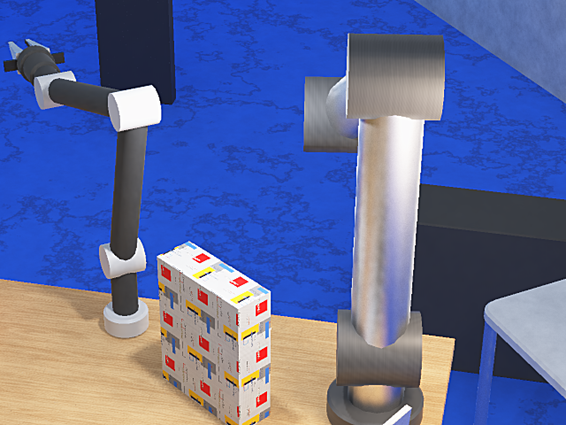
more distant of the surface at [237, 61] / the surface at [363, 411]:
surface at [237, 61]
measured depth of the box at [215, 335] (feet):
6
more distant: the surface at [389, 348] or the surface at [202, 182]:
surface at [202, 182]
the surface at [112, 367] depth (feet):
7
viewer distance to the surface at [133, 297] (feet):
7
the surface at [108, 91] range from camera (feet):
6
